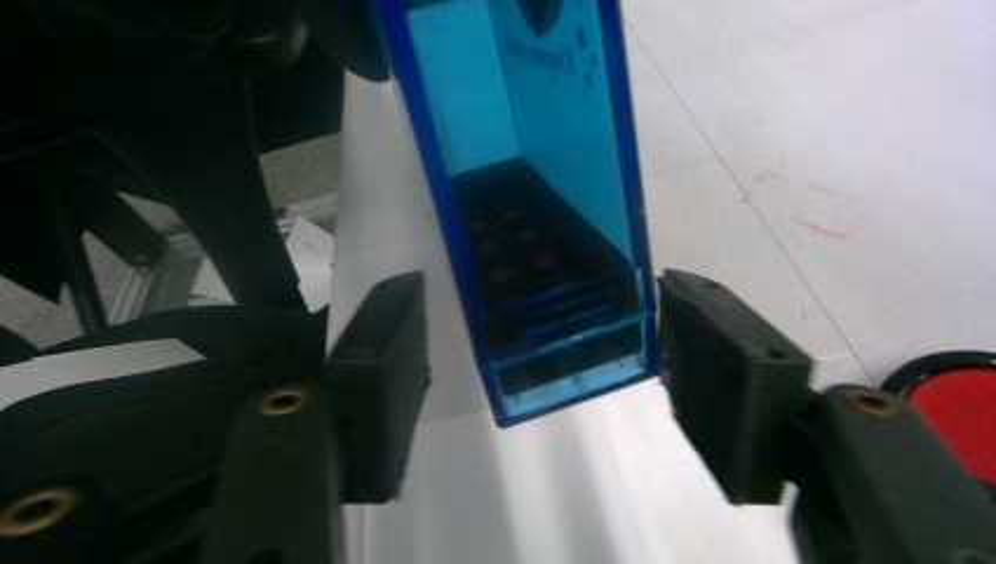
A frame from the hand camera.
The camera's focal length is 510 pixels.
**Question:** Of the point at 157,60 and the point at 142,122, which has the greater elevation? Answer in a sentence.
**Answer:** It's the point at 157,60.

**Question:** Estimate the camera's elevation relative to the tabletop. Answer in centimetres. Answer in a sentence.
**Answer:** The camera is at 17.8 cm.

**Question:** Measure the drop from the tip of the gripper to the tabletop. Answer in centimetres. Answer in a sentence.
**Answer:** I'd estimate 8.5 cm.

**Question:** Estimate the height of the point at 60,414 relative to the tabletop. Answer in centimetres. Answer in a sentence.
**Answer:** It's 2.4 cm up.

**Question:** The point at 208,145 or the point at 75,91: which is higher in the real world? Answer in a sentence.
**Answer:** The point at 75,91 is higher.

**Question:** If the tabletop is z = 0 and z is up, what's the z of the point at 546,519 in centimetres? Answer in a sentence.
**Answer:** It's 0.0 cm up.

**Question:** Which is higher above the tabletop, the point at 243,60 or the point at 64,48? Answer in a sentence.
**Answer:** The point at 64,48 is higher.

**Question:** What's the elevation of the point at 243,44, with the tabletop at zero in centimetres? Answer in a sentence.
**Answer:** It's 6.4 cm up.

